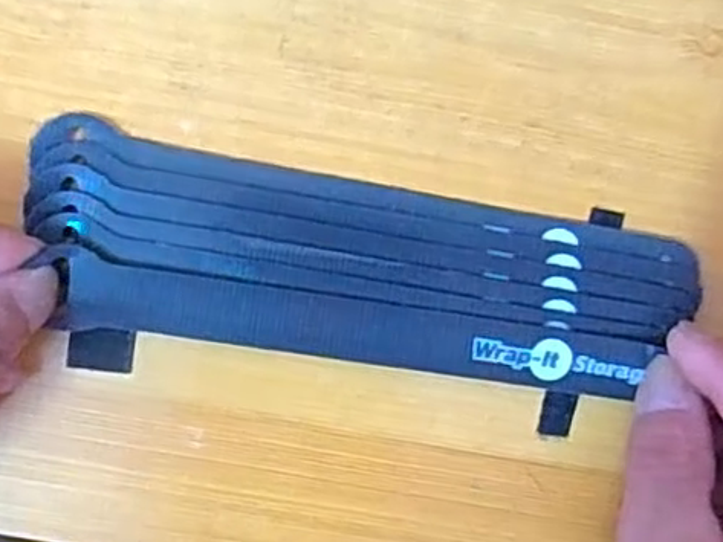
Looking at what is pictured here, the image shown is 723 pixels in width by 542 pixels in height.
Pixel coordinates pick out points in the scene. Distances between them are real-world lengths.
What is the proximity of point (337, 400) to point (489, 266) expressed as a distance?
6.2cm

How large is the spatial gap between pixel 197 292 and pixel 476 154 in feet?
0.308

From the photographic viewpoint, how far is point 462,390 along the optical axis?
11.27 inches

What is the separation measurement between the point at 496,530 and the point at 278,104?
0.149 m

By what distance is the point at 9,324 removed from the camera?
23.9 cm

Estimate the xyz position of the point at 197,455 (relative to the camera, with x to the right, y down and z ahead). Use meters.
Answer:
(-0.050, 0.057, 0.275)

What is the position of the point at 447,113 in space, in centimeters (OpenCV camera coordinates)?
(2.5, -4.7, 27.8)

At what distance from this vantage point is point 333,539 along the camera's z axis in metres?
0.285

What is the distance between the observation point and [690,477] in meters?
0.250

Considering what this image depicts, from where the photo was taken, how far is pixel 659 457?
255mm

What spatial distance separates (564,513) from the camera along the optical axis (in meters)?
0.285

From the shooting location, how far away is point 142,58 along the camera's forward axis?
0.886 feet

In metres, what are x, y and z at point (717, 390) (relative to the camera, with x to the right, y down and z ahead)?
(0.098, 0.033, 0.252)

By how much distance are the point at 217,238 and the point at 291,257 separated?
0.023 meters

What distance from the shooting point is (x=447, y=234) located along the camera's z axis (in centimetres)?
27.9

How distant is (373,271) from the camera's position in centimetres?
27.8

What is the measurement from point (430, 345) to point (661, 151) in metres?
0.092

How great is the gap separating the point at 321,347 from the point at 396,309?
0.026m
